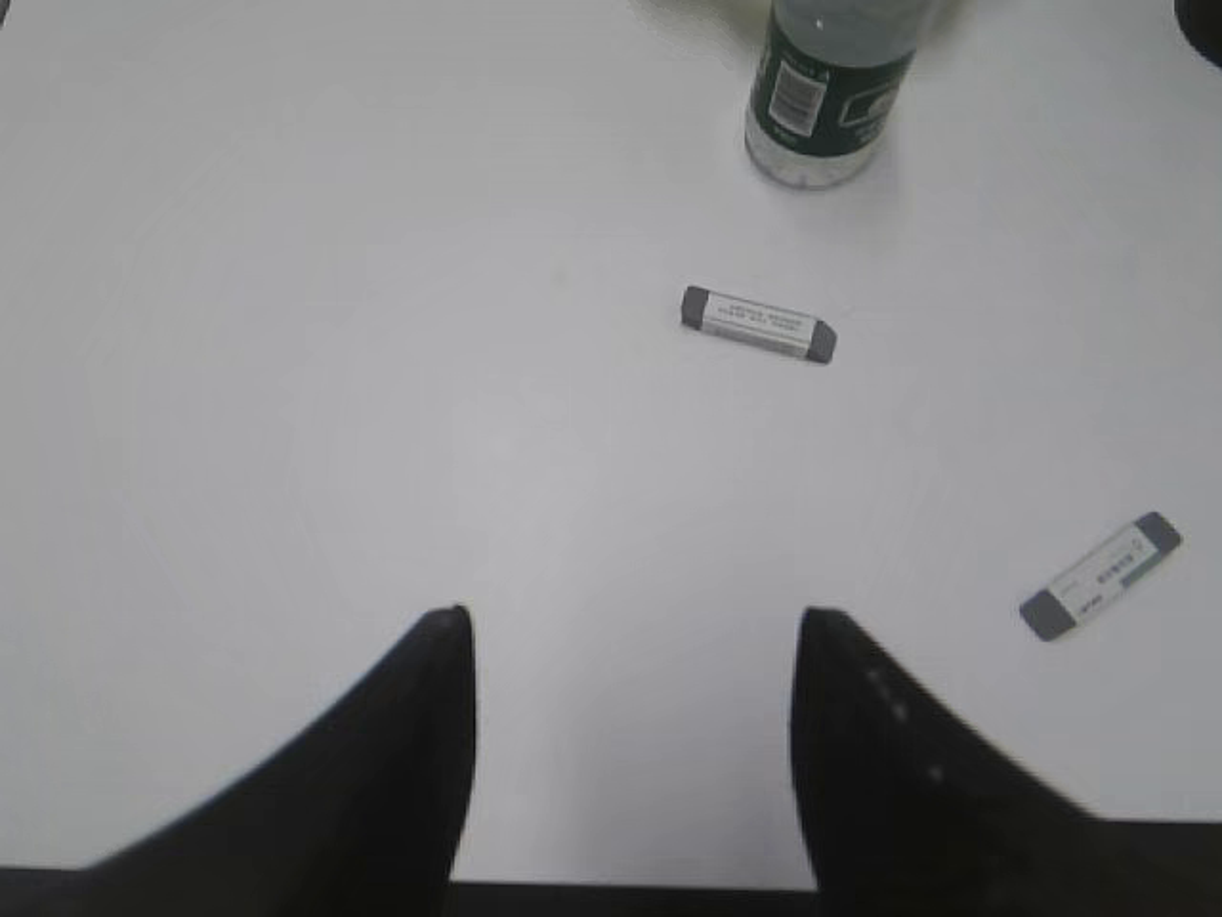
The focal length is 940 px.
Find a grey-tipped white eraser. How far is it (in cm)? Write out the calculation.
Pixel: (757, 321)
Edge pixels: (682, 304), (835, 346)
Size in pixels = sqrt((835 - 682)**2 + (346 - 304)**2) = 159 px
Actual size ~ 6.5 cm
Depth = focal length * actual size / size in pixels = 940 * 6.5 / 159 = 38.4 cm
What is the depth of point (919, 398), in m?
0.380
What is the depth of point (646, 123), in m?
0.431
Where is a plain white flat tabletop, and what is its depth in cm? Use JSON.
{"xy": [342, 342], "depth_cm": 38.8}
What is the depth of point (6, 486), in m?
0.364
